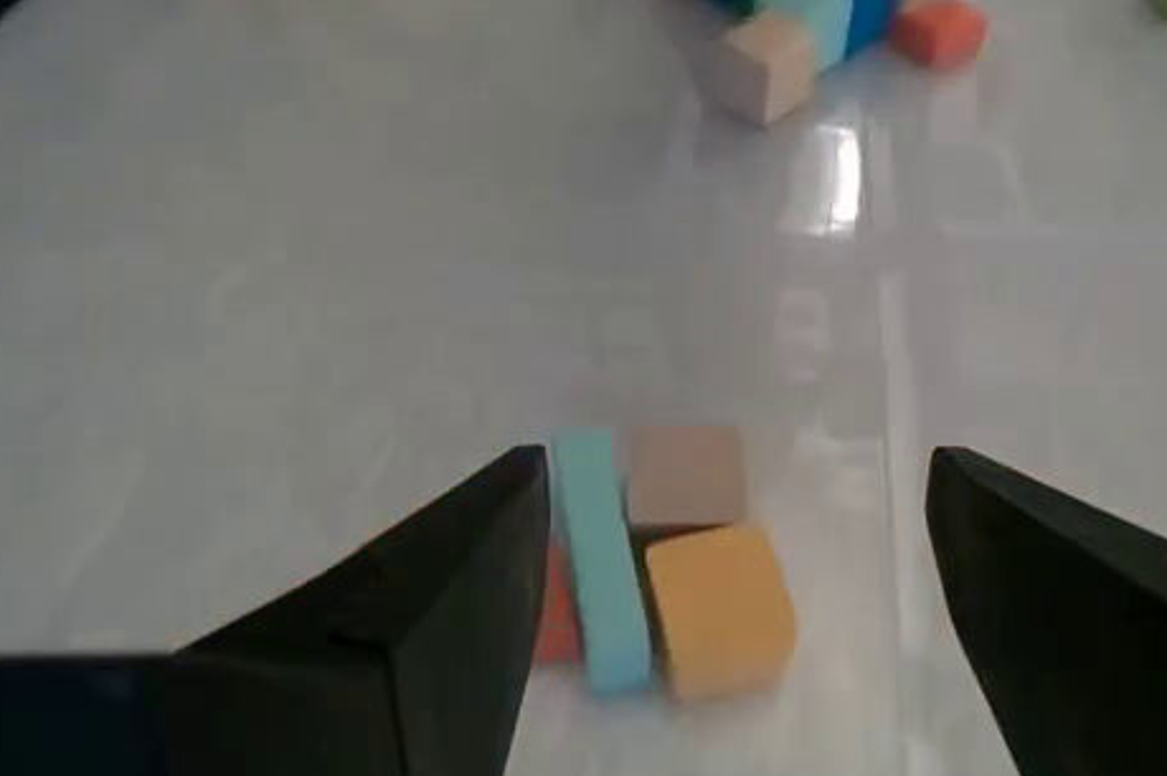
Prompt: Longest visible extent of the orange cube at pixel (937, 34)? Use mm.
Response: ~40 mm

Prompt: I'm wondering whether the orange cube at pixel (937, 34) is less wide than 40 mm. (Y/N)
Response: Y

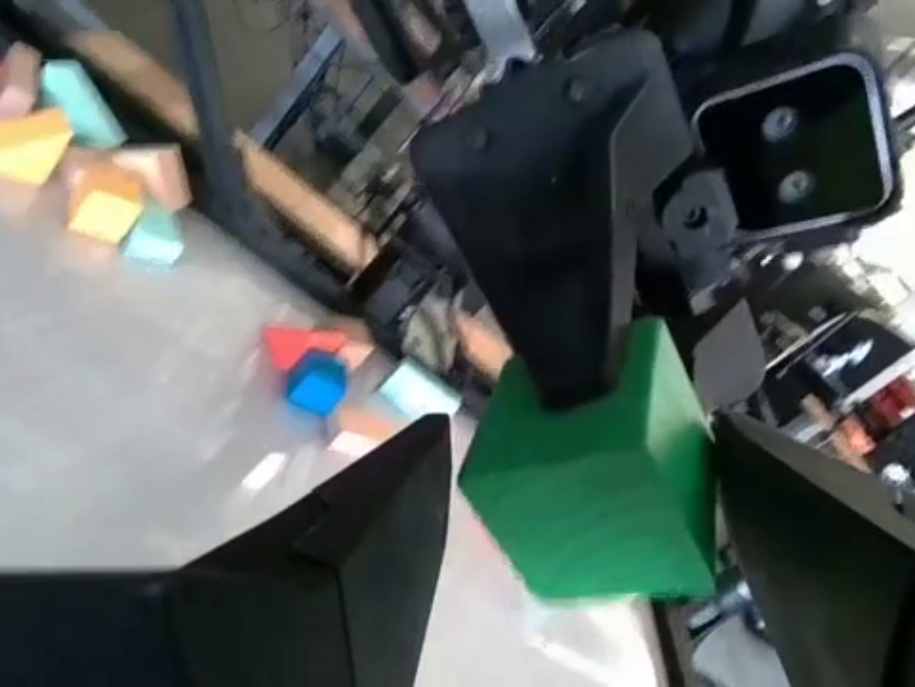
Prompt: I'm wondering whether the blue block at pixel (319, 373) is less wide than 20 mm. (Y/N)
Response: N

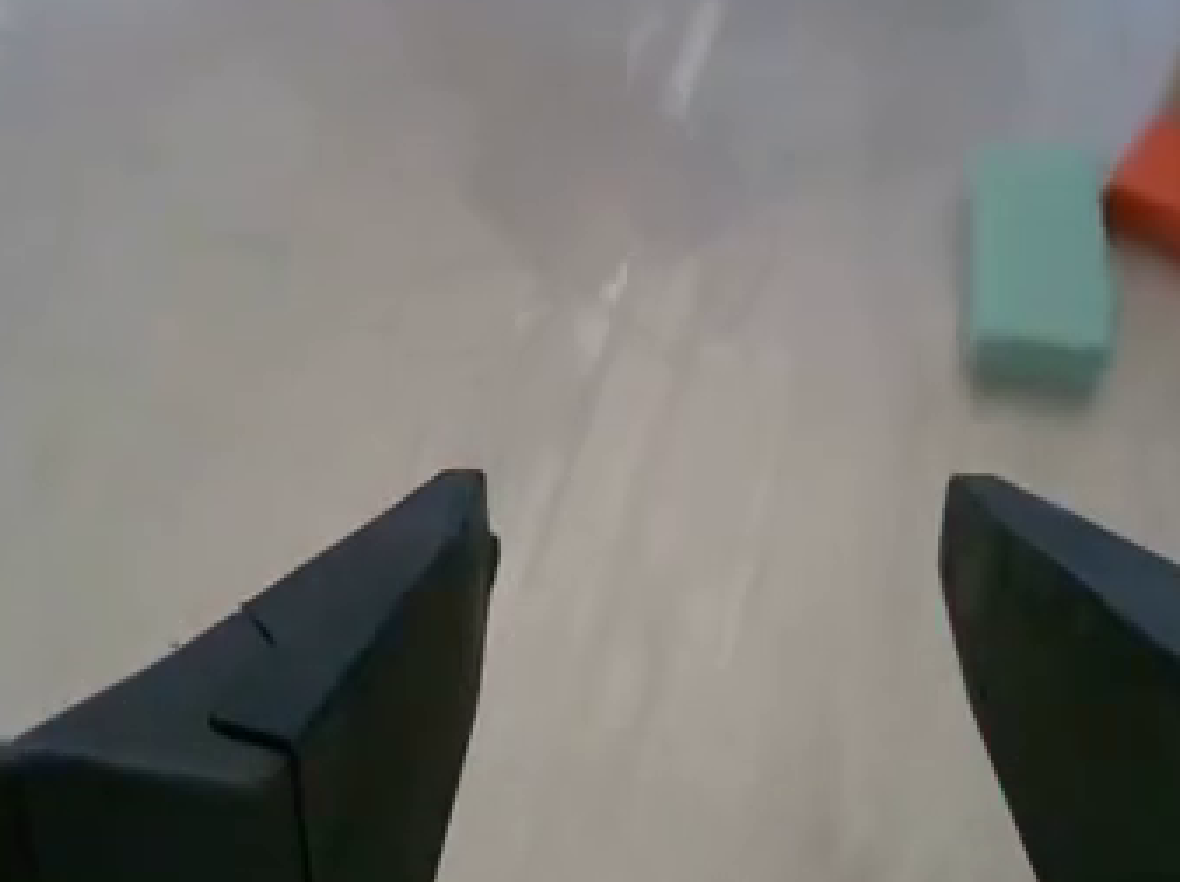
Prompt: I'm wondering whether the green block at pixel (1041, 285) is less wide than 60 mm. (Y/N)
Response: Y

